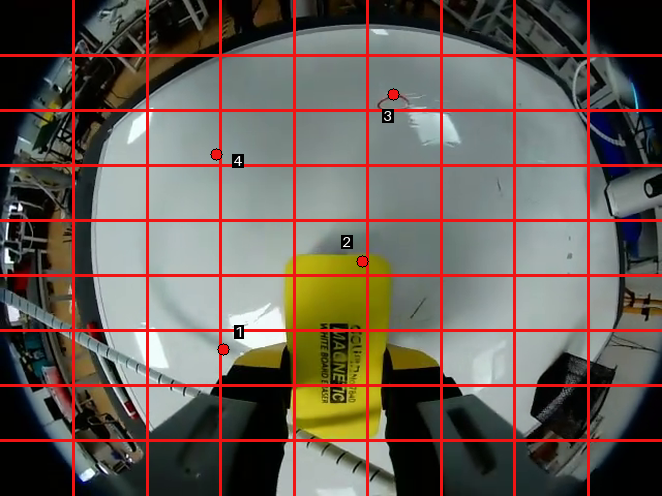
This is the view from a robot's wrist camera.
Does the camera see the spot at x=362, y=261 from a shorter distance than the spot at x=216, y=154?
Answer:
Yep
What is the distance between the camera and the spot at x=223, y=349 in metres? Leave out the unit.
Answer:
0.138
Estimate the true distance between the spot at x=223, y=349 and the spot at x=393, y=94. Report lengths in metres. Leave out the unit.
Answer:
0.249
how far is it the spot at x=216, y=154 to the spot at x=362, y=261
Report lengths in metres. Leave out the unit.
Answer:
0.145
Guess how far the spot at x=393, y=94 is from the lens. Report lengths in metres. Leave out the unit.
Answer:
0.146
